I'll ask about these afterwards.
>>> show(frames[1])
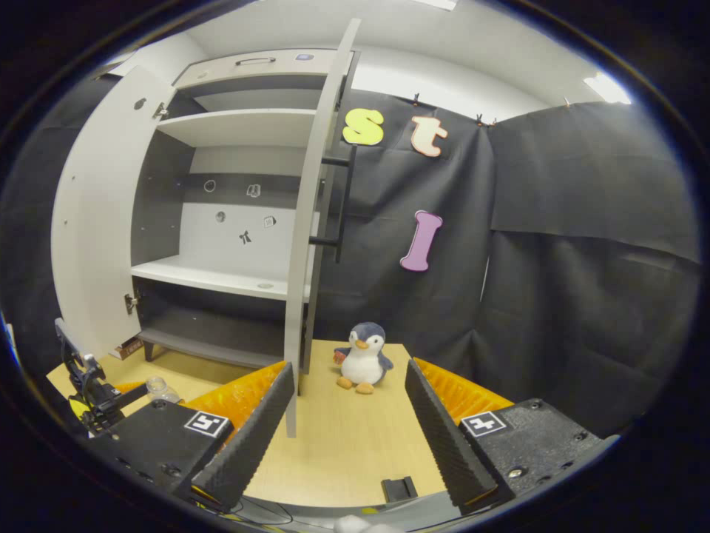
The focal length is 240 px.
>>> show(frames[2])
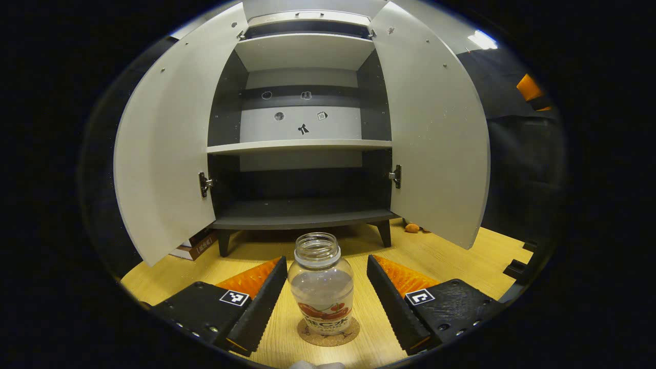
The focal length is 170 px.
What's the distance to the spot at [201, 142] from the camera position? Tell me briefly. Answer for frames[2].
26.7 centimetres from the camera.
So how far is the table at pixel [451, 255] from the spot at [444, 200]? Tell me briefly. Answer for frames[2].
About 25.8 centimetres, straight-line.
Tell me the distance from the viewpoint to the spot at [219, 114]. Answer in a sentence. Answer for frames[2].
That's 33.9 centimetres.
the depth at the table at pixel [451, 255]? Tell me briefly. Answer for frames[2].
Approximately 31.4 centimetres.
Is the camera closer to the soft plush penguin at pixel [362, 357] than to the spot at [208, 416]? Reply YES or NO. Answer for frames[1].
NO
